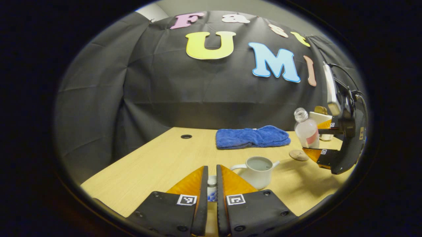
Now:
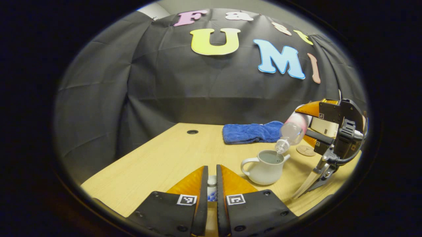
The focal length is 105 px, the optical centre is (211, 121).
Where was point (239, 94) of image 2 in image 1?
[233, 99]
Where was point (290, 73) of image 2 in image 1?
[285, 77]
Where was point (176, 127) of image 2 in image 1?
[171, 131]
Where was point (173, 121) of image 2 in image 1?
[167, 125]
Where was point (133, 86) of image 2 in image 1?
[129, 89]
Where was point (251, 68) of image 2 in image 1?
[246, 72]
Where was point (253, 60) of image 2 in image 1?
[248, 63]
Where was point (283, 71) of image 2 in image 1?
[277, 75]
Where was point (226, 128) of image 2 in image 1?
[219, 133]
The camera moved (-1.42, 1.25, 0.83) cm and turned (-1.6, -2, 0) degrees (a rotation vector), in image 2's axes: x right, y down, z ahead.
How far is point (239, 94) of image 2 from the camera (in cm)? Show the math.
Same point in image 1: (233, 99)
Lens distortion: too large to triangulate
Estimated depth: about 59.0 cm
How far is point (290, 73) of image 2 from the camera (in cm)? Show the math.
Same point in image 1: (285, 77)
Lens distortion: too large to triangulate
Estimated depth: about 49.8 cm
